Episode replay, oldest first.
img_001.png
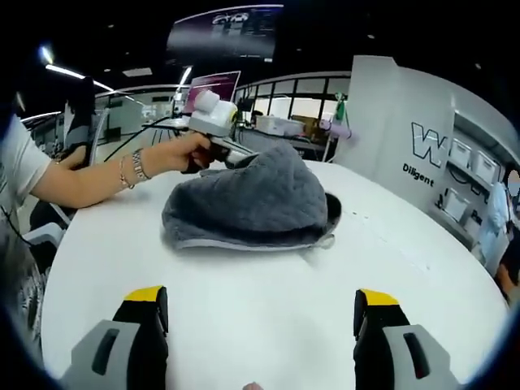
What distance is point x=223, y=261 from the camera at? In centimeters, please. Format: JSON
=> {"value_cm": 19.1}
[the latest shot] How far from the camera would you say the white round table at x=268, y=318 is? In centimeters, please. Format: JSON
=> {"value_cm": 13.6}
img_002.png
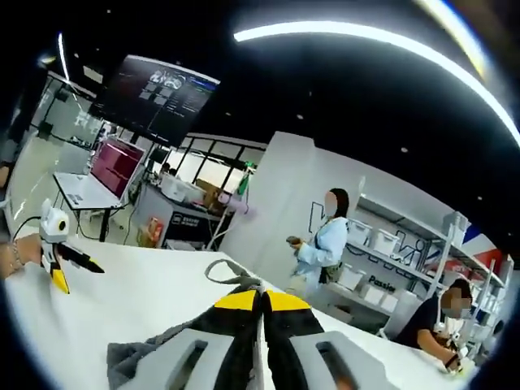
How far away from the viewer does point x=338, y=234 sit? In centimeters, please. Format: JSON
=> {"value_cm": 109.7}
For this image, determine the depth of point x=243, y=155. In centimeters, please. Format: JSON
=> {"value_cm": 386.5}
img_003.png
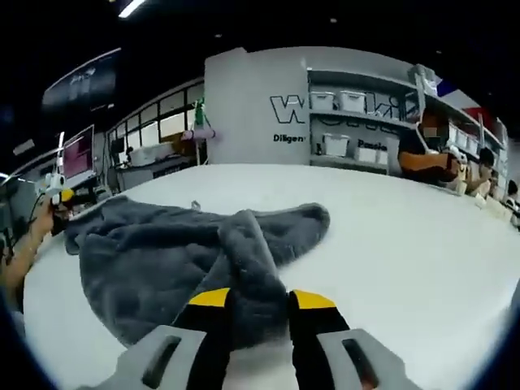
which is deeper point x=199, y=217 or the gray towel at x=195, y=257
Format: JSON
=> {"value": "point x=199, y=217"}
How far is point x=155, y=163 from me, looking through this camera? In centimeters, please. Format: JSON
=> {"value_cm": 195.0}
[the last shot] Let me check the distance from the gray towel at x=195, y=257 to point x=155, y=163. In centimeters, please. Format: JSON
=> {"value_cm": 230.6}
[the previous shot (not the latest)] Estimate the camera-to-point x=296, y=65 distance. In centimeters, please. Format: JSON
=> {"value_cm": 155.3}
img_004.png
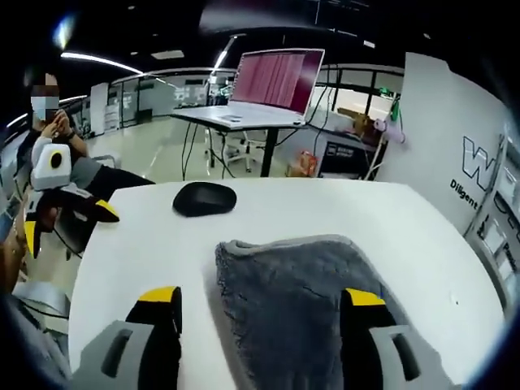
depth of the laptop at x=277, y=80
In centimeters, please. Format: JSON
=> {"value_cm": 43.8}
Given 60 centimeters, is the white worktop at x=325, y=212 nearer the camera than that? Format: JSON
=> {"value": true}
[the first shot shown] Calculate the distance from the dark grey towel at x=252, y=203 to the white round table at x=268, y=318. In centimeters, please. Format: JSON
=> {"value_cm": 12.2}
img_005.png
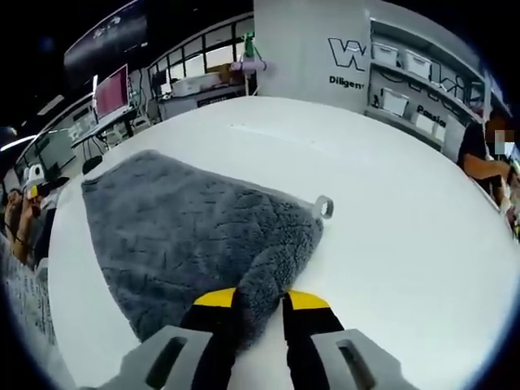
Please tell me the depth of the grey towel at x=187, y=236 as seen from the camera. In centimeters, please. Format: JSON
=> {"value_cm": 14.1}
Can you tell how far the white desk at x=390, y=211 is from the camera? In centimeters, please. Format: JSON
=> {"value_cm": 19.5}
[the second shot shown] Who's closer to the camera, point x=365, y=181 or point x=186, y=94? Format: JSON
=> {"value": "point x=186, y=94"}
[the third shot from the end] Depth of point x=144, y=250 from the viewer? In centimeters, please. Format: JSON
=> {"value_cm": 21.8}
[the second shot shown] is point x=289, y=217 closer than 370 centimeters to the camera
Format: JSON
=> {"value": true}
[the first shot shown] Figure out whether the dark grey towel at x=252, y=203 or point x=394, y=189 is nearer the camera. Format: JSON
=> {"value": "dark grey towel at x=252, y=203"}
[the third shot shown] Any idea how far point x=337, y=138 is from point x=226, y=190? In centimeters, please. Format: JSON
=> {"value_cm": 185.6}
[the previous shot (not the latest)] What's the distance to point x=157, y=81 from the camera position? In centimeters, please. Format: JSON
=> {"value_cm": 369.5}
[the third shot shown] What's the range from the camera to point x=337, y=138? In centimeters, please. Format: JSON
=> {"value_cm": 181.8}
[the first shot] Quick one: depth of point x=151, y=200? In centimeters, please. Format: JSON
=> {"value_cm": 27.7}
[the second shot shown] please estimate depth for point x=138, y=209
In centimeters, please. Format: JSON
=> {"value_cm": 223.2}
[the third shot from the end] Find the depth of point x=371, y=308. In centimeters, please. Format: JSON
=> {"value_cm": 12.2}
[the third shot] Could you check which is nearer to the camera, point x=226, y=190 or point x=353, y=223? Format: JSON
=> {"value": "point x=353, y=223"}
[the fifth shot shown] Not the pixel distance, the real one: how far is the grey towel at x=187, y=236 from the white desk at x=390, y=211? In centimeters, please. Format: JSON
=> {"value_cm": 25.7}
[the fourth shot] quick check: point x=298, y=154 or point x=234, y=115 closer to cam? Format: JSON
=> {"value": "point x=234, y=115"}
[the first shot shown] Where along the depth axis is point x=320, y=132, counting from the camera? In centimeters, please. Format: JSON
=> {"value_cm": 235.8}
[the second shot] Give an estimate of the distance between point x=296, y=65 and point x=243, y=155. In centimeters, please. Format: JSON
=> {"value_cm": 252.2}
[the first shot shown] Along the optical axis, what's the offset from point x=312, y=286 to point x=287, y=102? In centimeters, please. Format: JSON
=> {"value_cm": 366.1}
